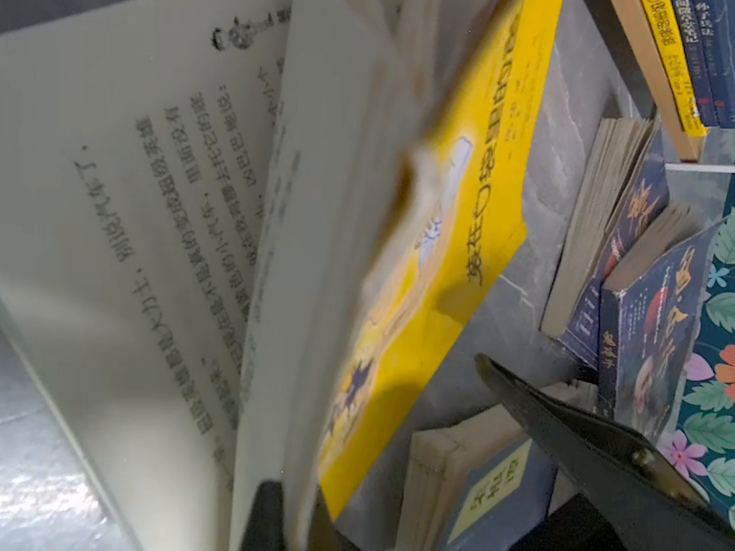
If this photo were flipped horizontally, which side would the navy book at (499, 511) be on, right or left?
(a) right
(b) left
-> (b) left
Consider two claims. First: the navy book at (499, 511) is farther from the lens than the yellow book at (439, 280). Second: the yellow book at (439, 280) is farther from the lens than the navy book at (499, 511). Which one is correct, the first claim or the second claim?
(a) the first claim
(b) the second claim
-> (a) the first claim
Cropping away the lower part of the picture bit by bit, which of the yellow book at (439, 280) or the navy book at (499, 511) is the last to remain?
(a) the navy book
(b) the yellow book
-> (b) the yellow book
